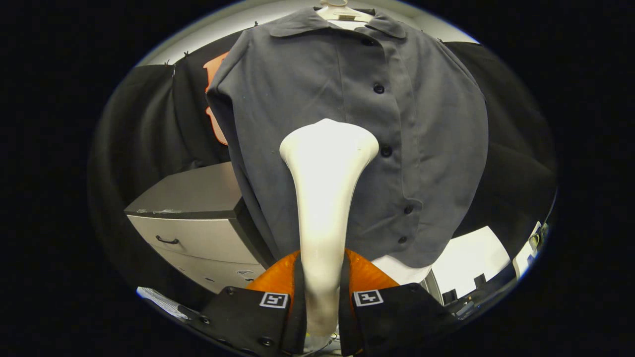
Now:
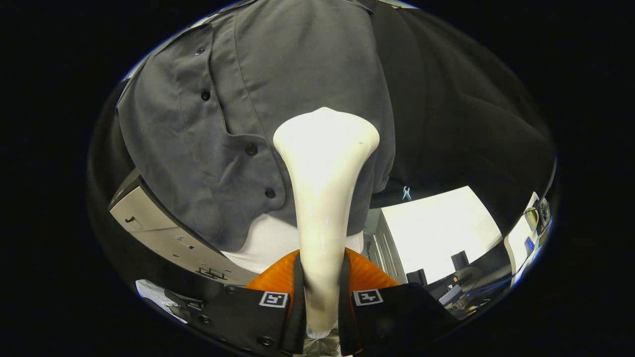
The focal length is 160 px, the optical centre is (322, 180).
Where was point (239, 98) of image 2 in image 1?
[413, 159]
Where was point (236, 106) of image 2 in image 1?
[410, 166]
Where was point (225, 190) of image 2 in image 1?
[366, 235]
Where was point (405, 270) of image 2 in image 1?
[440, 294]
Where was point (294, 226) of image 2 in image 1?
[400, 262]
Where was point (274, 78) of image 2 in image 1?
[434, 149]
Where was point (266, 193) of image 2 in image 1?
[400, 237]
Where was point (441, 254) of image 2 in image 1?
[466, 279]
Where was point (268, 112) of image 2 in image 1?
[428, 177]
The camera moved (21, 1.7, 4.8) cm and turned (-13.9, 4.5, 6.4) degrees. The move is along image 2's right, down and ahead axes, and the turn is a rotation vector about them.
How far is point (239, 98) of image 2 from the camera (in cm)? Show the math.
Match in image 1: (413, 159)
Lens distortion: too large to triangulate
Depth ≈ 14.9 cm
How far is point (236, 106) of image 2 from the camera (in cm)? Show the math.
Match in image 1: (410, 166)
Lens distortion: too large to triangulate
Depth ≈ 15.3 cm
